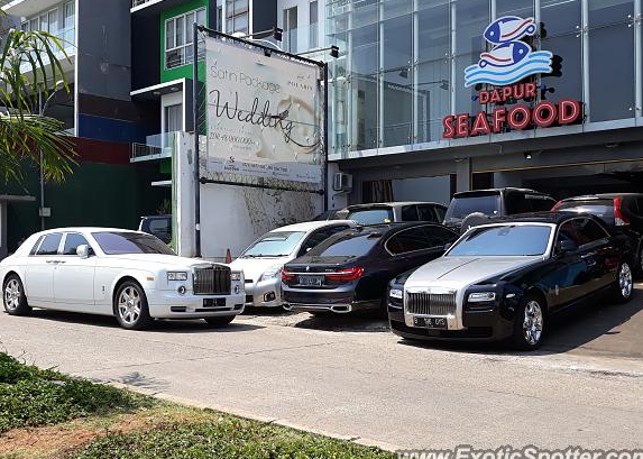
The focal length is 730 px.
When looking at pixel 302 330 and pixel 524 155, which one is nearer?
pixel 302 330

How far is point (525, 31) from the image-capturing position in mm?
20223

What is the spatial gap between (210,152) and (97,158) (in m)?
17.1

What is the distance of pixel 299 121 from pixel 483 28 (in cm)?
602

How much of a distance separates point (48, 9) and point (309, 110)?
24214 mm

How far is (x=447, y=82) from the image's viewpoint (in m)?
22.0

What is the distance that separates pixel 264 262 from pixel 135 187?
23.6 m

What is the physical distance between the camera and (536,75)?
66.0 ft

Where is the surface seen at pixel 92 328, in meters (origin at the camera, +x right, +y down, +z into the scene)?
(-3.71, 1.60, 11.74)

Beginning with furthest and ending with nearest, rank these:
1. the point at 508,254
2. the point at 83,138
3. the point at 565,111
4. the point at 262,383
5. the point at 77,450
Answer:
the point at 83,138 → the point at 565,111 → the point at 508,254 → the point at 262,383 → the point at 77,450

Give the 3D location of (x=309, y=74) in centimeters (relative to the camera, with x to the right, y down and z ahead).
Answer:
(-38, -479, 2254)

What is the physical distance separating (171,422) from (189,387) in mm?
1809

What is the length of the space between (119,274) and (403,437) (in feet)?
24.0

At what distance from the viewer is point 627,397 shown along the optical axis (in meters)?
7.10

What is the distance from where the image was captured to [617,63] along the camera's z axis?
61.7ft

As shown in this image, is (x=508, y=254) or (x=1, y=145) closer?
(x=1, y=145)

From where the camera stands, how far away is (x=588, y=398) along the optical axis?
22.9 feet

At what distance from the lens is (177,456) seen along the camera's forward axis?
4.46m

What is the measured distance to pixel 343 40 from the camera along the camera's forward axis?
2471 cm

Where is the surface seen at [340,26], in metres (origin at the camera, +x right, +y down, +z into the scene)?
(0.65, -6.91, 24.82)

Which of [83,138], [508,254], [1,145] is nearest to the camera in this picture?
[1,145]

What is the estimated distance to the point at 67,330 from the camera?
37.3 feet

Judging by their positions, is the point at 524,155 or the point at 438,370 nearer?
the point at 438,370
